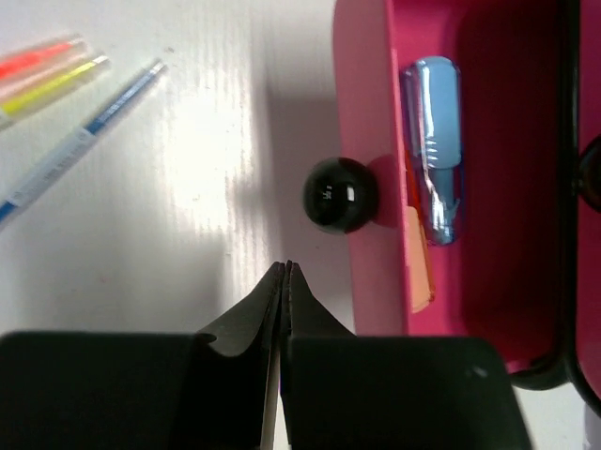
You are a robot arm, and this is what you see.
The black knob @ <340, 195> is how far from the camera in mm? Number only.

134

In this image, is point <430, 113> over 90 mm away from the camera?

yes

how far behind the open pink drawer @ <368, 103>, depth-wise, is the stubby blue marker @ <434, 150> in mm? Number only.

22

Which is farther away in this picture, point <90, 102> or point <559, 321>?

point <90, 102>

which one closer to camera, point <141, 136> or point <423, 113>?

point <423, 113>

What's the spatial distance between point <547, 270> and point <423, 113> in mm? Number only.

104

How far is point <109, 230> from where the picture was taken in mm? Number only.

194

